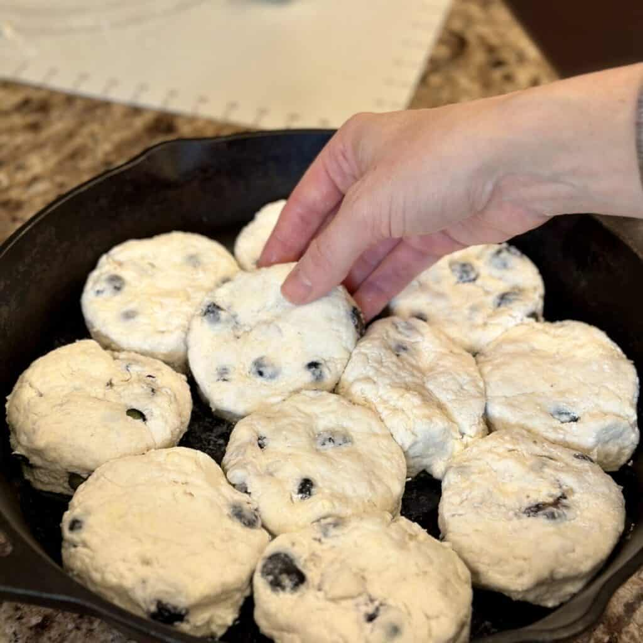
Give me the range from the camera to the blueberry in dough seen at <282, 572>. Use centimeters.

37.7 centimeters

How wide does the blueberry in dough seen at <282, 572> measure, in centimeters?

1.5 centimeters

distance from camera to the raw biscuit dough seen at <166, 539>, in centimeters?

38.0 centimeters

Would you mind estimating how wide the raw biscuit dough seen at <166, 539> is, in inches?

2.6 inches

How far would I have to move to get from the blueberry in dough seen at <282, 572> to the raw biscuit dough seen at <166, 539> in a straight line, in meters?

0.041 meters

